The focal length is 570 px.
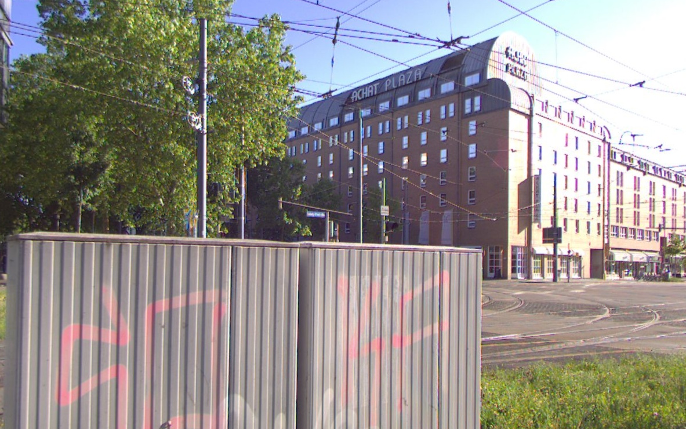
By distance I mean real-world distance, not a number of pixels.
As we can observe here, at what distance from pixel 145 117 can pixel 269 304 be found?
29008 mm

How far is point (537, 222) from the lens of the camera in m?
75.0

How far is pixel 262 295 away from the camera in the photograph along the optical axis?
2389 mm

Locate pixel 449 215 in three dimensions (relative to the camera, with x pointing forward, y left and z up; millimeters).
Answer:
(74810, -13341, -186)

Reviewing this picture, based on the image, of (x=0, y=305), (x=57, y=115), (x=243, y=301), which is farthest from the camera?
(x=57, y=115)

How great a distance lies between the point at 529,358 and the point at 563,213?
251 feet

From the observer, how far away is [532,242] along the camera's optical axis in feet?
241

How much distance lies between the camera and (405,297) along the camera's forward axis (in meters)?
2.88

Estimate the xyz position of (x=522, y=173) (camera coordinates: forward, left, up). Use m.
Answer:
(72.62, -21.54, 4.71)

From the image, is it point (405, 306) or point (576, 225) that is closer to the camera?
point (405, 306)

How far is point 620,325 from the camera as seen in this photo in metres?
15.6

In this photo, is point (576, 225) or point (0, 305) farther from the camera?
point (576, 225)

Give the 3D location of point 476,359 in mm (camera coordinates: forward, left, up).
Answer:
(9414, -2134, -2261)

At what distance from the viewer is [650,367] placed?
8.61 m

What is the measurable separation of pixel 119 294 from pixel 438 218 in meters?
75.4

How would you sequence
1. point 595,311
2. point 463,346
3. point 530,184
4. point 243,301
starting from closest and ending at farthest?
point 243,301, point 463,346, point 595,311, point 530,184

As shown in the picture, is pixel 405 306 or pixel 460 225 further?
pixel 460 225

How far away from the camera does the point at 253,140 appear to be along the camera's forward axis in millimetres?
35160

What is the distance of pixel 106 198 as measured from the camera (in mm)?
44870

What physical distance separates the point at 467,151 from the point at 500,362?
2628 inches

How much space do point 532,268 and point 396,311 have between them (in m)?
75.1

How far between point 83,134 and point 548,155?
65.2m

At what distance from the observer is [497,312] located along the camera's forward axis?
18.1 m
